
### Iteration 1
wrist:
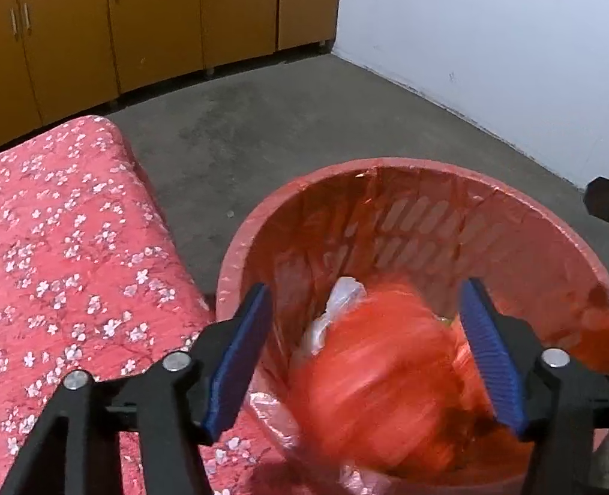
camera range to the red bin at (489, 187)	0.287 m
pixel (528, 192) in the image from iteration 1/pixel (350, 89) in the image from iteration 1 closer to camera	pixel (528, 192) in the image from iteration 1

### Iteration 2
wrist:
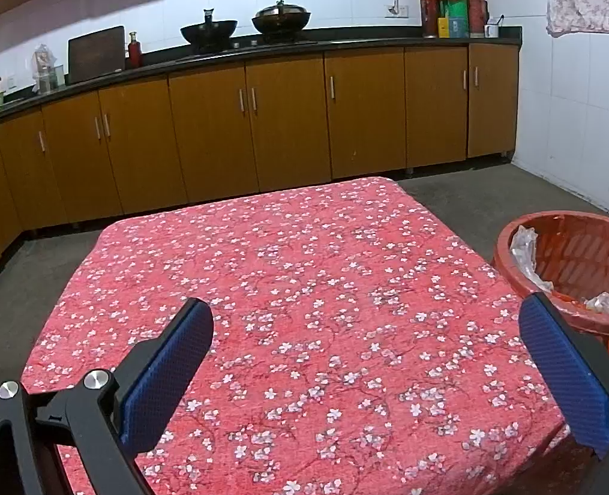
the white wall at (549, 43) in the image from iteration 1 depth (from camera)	0.880 m
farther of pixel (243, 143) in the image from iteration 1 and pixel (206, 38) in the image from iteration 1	pixel (206, 38) in the image from iteration 1
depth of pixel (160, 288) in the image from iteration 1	0.215 m
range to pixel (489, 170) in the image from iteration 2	1.940 m
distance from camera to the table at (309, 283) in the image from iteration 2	0.413 m
